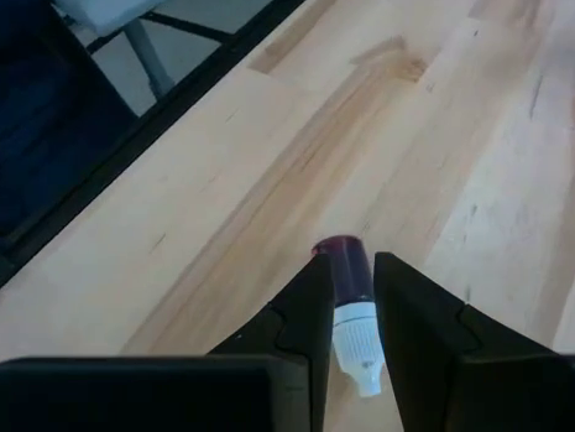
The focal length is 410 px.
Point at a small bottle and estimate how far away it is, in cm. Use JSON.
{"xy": [356, 334], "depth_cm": 11.8}
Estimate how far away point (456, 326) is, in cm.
6.6
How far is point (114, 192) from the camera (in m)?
0.182
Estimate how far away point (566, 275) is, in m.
0.136
